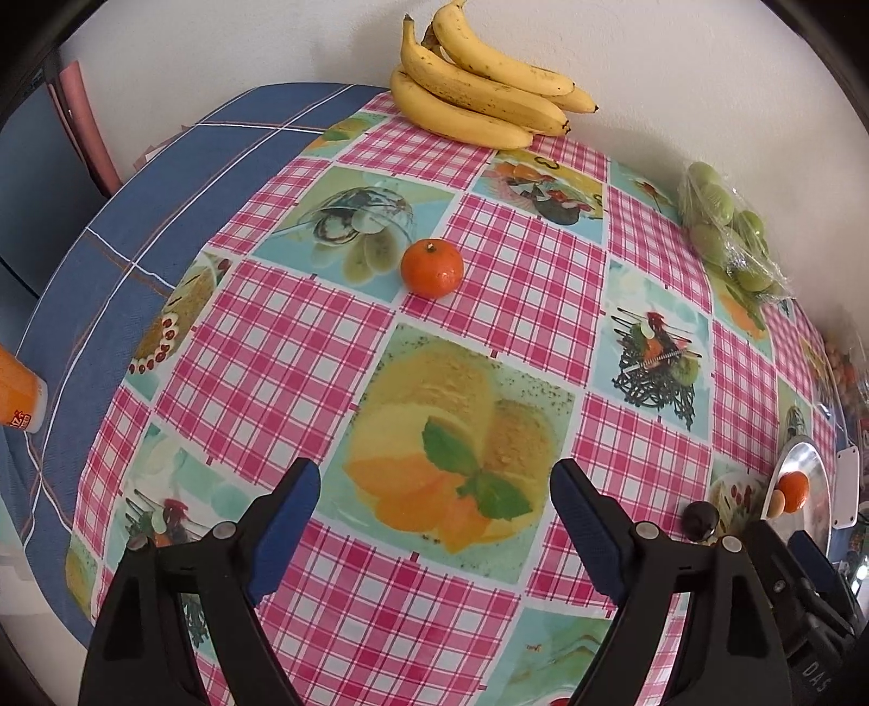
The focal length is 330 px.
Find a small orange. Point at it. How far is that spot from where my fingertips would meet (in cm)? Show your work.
Where the fingertips would meet: at (432, 460), depth ≈ 13.1 cm
Small orange: at (433, 268), depth ≈ 17.9 cm
Forward = object depth - fingertip depth = 17.9 - 13.1 = 4.8 cm
Right of the fingertips ≈ 0.0 cm
Down from the fingertips ≈ -9.3 cm
Total distance = √(forward² + right² + down²) = √(4.8² + 0.0² + (-9.3)²) = 10.5 cm
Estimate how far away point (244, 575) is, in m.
0.06
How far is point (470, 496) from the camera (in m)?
0.16
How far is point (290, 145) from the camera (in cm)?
26.1
